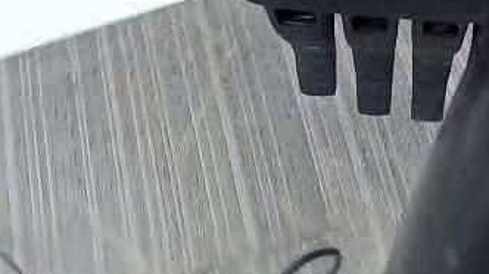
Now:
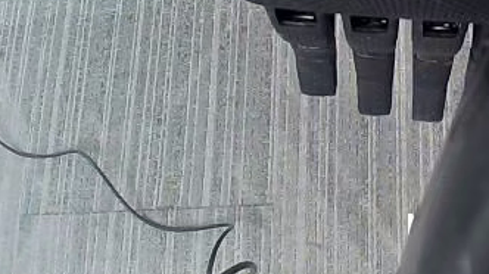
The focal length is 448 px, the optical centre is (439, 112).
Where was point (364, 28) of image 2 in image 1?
on the gripper
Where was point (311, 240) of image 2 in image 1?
hidden
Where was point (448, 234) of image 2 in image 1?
on the gripper
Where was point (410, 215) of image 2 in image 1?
out of view
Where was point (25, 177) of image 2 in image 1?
out of view
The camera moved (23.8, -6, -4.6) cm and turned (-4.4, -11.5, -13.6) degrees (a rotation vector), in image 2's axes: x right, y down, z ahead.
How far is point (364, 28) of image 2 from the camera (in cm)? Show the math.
Match in image 1: it moves with the camera, so can't triangulate
Estimated depth ≈ 11.8 cm
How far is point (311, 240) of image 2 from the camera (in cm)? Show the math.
Match in image 1: hidden, so can't triangulate
Estimated depth ≈ 74.3 cm
